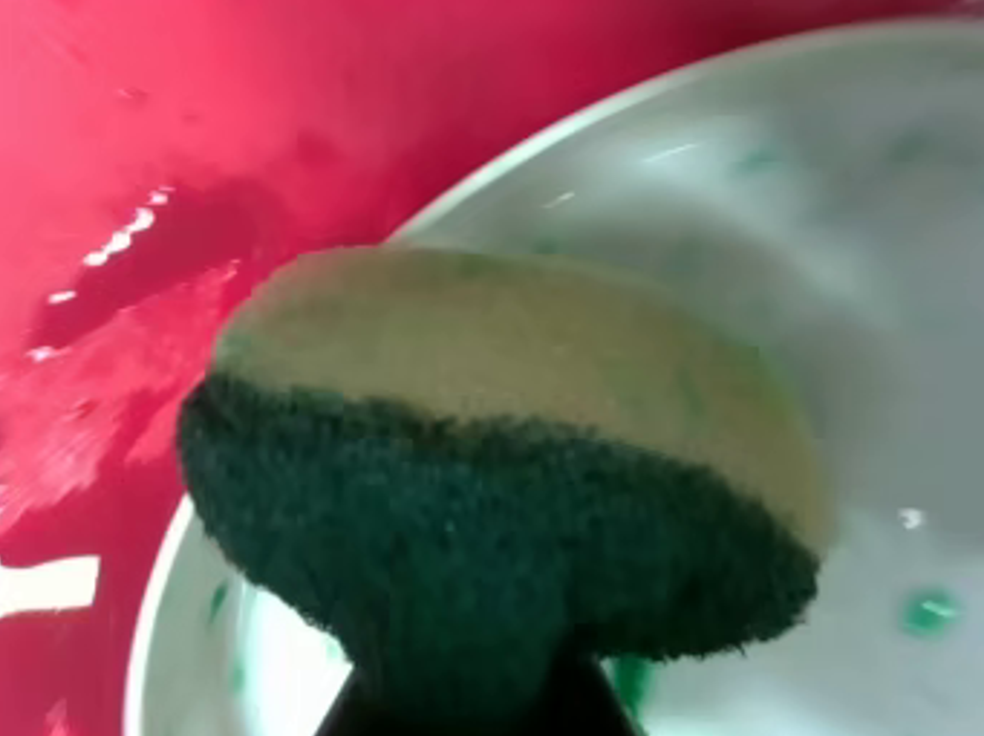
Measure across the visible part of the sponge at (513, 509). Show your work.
Real span ≈ 3.6 cm
Endpoints: (428, 250), (560, 650)
Span in the image = √((560 − 428)² + (650 − 250)²) = 421 px
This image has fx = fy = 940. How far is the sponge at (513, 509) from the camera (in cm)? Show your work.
Depth = focal length × real span ÷ span in the image = 940 × 3.6 ÷ 421 = 8.0 cm
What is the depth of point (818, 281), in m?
0.127
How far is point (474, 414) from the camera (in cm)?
7.4
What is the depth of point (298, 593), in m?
0.075
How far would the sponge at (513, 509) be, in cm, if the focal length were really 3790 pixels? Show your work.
Depth = focal length × real span ÷ span in the image = 3790 × 3.6 ÷ 421 = 32.4 cm
